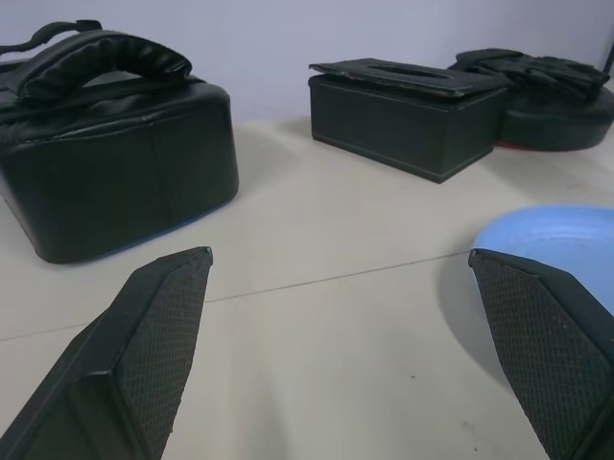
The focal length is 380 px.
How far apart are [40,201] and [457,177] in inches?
14.89

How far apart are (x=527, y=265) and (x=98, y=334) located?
0.083 m

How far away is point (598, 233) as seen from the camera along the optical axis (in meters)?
0.286

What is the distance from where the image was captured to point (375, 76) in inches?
15.90

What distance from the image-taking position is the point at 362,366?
8.11 inches

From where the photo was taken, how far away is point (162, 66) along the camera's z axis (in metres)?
0.339

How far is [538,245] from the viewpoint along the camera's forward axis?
280 millimetres

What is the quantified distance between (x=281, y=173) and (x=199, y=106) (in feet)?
0.450

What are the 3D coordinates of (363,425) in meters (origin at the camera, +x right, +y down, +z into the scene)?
(0.027, 0.092, 0.177)

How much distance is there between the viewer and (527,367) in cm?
7.7

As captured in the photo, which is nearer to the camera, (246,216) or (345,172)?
(246,216)

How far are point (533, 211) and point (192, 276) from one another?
0.958ft

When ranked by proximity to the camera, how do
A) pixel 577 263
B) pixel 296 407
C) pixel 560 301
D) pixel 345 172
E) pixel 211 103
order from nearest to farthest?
pixel 560 301, pixel 296 407, pixel 577 263, pixel 211 103, pixel 345 172

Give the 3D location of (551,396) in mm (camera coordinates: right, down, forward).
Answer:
(45, 31, 69)

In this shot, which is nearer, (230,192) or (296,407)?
(296,407)

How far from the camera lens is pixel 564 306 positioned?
66 mm

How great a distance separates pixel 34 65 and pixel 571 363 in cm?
35.6

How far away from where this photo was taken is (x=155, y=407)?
0.066 metres

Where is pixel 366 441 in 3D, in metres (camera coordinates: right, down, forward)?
(0.028, 0.096, 0.171)

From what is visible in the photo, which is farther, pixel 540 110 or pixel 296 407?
pixel 540 110

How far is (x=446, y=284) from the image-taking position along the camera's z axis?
260 millimetres

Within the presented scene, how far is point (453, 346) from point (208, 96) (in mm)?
269

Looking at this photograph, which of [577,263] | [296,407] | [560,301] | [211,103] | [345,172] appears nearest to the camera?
[560,301]
